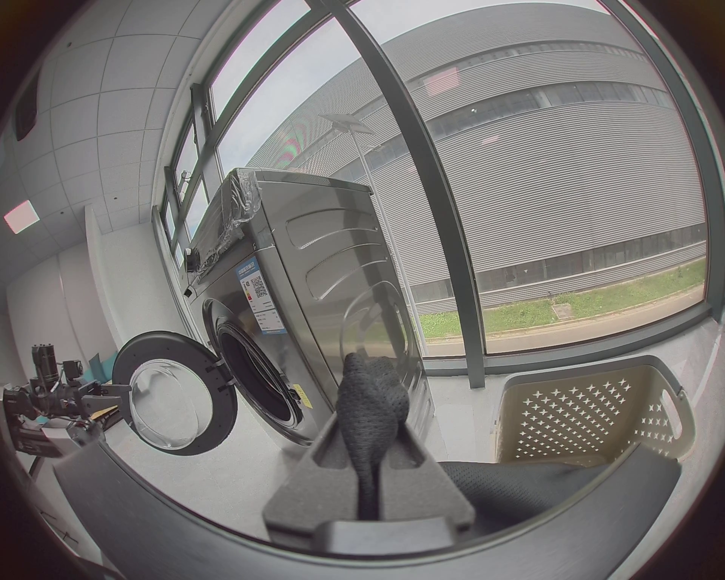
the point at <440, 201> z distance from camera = 55.3 cm
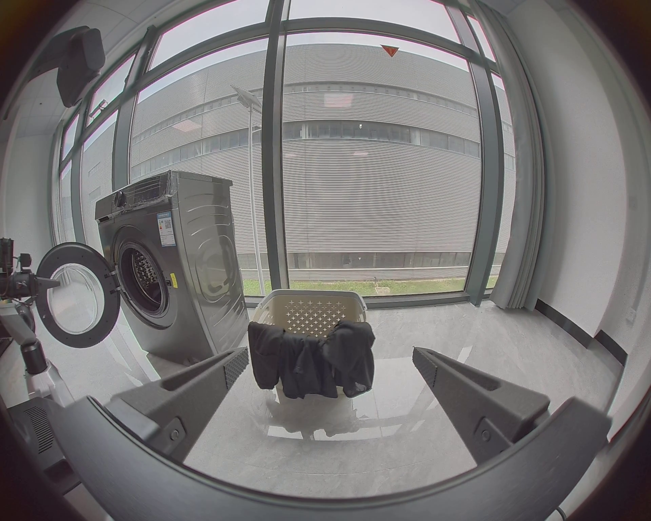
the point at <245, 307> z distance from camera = 94.6 cm
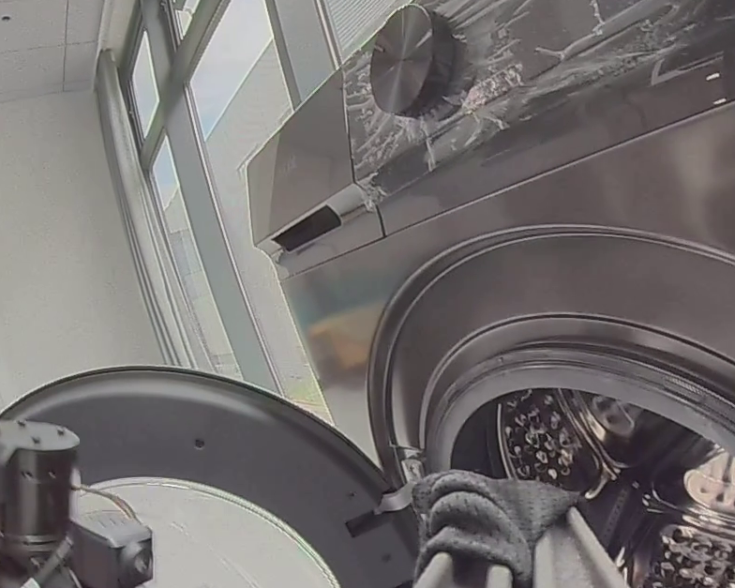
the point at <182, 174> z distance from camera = 276.0 cm
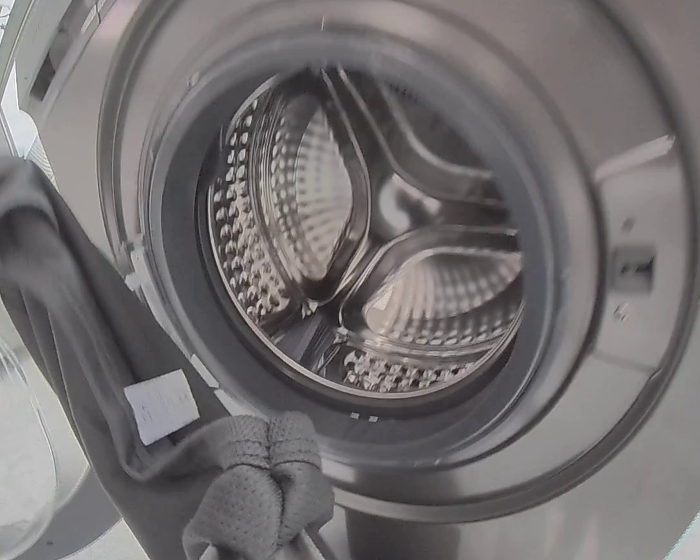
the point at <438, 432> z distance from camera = 23.6 cm
